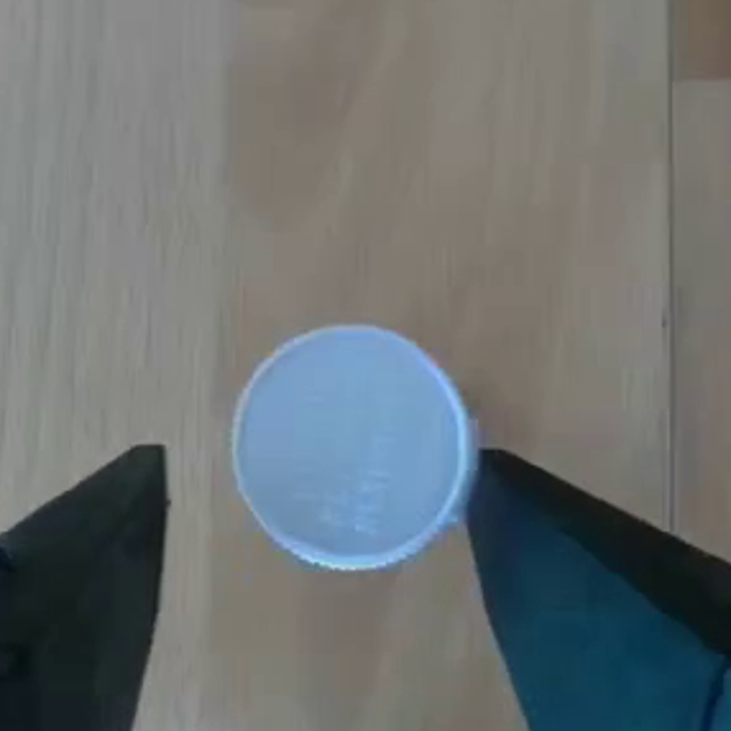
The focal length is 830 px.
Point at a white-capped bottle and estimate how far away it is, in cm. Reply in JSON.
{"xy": [353, 446], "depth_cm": 8.9}
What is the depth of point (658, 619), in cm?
6.6
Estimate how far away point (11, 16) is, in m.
0.169
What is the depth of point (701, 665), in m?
0.061
